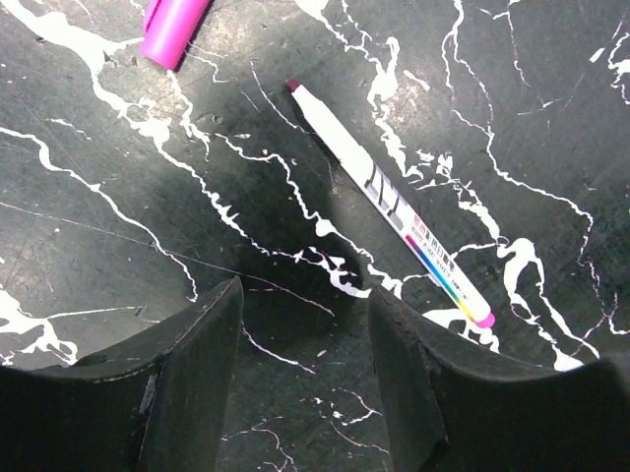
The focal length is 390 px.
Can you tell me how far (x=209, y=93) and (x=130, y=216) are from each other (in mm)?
51

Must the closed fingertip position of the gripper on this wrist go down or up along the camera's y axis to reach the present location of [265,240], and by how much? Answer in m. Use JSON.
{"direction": "up", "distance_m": 0.018}

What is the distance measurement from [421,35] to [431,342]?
106 mm

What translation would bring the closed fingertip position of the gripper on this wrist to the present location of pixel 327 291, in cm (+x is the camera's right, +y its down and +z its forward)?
(1.0, 0.3, 1.0)

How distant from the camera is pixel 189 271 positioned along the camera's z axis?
14.6 cm

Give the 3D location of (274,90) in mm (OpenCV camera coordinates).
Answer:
(-12, -50, 131)

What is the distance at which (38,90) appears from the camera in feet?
0.389

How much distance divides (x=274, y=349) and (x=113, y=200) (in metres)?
0.086

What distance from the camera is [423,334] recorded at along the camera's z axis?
3.57 inches

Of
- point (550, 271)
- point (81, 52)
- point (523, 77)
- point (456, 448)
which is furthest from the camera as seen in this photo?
point (550, 271)

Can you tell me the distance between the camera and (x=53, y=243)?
134 mm

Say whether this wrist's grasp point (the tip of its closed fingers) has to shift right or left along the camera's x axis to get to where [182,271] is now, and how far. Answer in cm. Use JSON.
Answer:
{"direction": "left", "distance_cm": 4.6}

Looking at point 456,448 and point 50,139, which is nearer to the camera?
point 456,448

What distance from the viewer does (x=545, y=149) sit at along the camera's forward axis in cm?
15.6

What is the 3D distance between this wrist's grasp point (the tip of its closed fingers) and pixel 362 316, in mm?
34

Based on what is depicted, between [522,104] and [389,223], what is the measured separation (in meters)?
0.069

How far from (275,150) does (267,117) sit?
1.2 cm

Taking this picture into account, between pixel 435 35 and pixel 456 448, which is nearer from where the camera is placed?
pixel 456 448

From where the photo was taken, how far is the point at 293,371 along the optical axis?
0.169 metres

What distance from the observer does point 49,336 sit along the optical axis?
0.144 m

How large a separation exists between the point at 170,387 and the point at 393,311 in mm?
61

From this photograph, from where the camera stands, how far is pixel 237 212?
0.142m

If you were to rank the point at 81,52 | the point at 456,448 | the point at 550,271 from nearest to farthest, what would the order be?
the point at 456,448 → the point at 81,52 → the point at 550,271

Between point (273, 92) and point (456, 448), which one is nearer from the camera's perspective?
point (456, 448)

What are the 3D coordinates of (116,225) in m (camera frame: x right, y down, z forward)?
(-0.068, -0.005, 0.136)

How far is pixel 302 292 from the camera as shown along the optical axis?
15.7 centimetres

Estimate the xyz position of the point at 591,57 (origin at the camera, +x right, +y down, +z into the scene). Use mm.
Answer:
(109, -70, 147)
